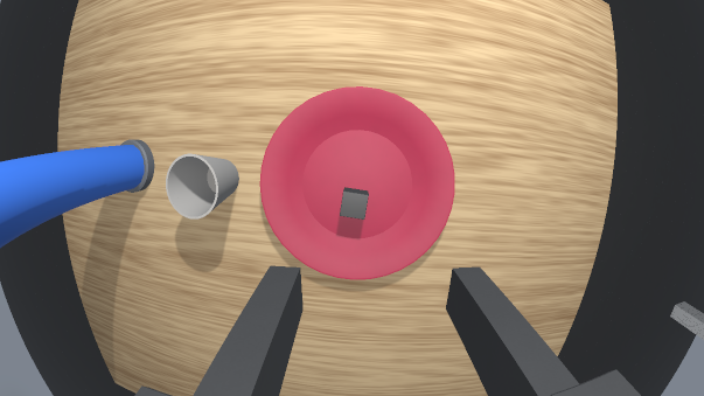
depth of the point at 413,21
35.3cm

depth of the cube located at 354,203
36.8cm

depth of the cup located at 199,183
38.2cm

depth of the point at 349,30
36.0cm

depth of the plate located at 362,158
38.9cm

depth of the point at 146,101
38.4cm

